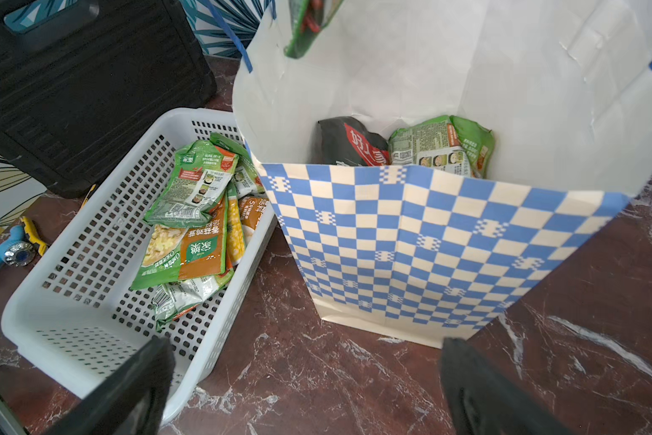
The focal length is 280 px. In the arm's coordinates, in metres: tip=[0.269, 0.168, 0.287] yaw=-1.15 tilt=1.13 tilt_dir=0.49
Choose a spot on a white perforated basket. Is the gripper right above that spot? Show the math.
White perforated basket: pixel (38, 327)
Going straight down, the gripper lands at: (346, 406)
Gap right in the image ~ -0.353 m
Gap up in the image ~ 0.068 m
Image right, in the arm's axes = (cos(yaw), sin(yaw)) = (cos(-1.15), sin(-1.15)) = (0.408, -0.913)
Image up, in the arm's axes = (-sin(yaw), cos(yaw)) = (0.913, 0.408)
Move = gap right * image right + gap up * image up = -0.353 * (0.408, -0.913) + 0.068 * (0.913, 0.408) = (-0.082, 0.350) m
Goal = tip + move = (0.269, 0.168) + (-0.082, 0.350) = (0.187, 0.518) m
Length of the move = sqrt((-0.082)**2 + 0.350**2) = 0.359 m
Lined up (within 0.02 m)? 0.359 >= 0.02, so no
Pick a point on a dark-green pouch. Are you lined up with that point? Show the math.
Dark-green pouch: pixel (349, 144)
Going straight down, the gripper lands at: (346, 406)
Gap right in the image ~ 0.031 m
Gap up in the image ~ 0.261 m
Image right, in the arm's axes = (cos(yaw), sin(yaw)) = (cos(-1.15), sin(-1.15)) = (0.408, -0.913)
Image up, in the arm's axes = (-sin(yaw), cos(yaw)) = (0.913, 0.408)
Move = gap right * image right + gap up * image up = 0.031 * (0.408, -0.913) + 0.261 * (0.913, 0.408) = (0.251, 0.078) m
Goal = tip + move = (0.269, 0.168) + (0.251, 0.078) = (0.520, 0.246) m
Length of the move = sqrt(0.251**2 + 0.078**2) = 0.263 m
Lined up (within 0.02 m)? 0.263 >= 0.02, so no
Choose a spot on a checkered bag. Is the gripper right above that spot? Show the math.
Checkered bag: pixel (432, 239)
Going straight down, the gripper lands at: (346, 406)
Gap right in the image ~ 0.065 m
Gap up in the image ~ 0.061 m
Image right, in the arm's axes = (cos(yaw), sin(yaw)) = (cos(-1.15), sin(-1.15)) = (0.408, -0.913)
Image up, in the arm's axes = (-sin(yaw), cos(yaw)) = (0.913, 0.408)
Move = gap right * image right + gap up * image up = 0.065 * (0.408, -0.913) + 0.061 * (0.913, 0.408) = (0.082, -0.034) m
Goal = tip + move = (0.269, 0.168) + (0.082, -0.034) = (0.351, 0.134) m
Length of the move = sqrt(0.082**2 + (-0.034)**2) = 0.089 m
Lined up (within 0.02 m)? 0.089 >= 0.02, so no
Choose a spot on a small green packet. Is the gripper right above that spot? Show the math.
Small green packet: pixel (441, 148)
Going straight down, the gripper lands at: (346, 406)
Gap right in the image ~ 0.149 m
Gap up in the image ~ 0.251 m
Image right, in the arm's axes = (cos(yaw), sin(yaw)) = (cos(-1.15), sin(-1.15)) = (0.408, -0.913)
Image up, in the arm's axes = (-sin(yaw), cos(yaw)) = (0.913, 0.408)
Move = gap right * image right + gap up * image up = 0.149 * (0.408, -0.913) + 0.251 * (0.913, 0.408) = (0.290, -0.034) m
Goal = tip + move = (0.269, 0.168) + (0.290, -0.034) = (0.559, 0.134) m
Length of the move = sqrt(0.290**2 + (-0.034)**2) = 0.292 m
Lined up (within 0.02 m)? 0.292 >= 0.02, so no
